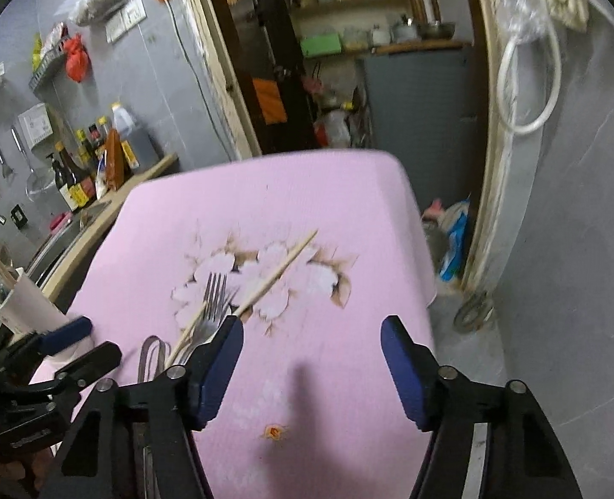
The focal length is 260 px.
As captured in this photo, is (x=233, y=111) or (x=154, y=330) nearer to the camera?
(x=154, y=330)

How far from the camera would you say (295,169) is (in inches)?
14.33

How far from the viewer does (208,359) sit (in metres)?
0.082

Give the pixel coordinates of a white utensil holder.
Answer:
(26,307)

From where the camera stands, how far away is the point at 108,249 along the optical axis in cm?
35.8

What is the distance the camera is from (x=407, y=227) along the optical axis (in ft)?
0.816

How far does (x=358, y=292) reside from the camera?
203mm

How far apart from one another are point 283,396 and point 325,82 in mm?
1959

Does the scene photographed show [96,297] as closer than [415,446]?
No

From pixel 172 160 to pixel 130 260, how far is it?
508mm

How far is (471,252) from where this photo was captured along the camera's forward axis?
840mm

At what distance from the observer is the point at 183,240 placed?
33.0 centimetres

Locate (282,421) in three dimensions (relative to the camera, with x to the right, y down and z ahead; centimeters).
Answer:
(-1.6, 10.8, 13.8)

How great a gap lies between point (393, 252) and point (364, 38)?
1787mm

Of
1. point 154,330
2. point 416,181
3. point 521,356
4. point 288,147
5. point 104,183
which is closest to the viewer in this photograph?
point 154,330

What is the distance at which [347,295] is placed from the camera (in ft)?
0.668

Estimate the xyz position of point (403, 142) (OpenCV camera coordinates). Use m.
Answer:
(0.382, -0.426, 0.933)

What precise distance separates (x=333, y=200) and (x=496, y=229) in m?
0.691
